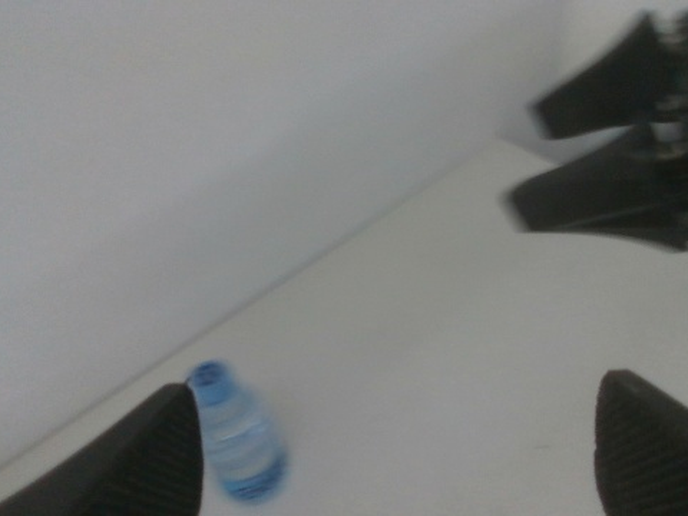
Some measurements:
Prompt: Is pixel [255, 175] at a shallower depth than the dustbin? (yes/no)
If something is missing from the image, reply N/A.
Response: N/A

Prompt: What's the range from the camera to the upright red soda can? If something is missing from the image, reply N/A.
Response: N/A

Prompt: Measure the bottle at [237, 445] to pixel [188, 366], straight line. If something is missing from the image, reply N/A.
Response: I get 20.2 centimetres.

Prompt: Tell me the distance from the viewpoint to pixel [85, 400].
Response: Roughly 68.6 centimetres.

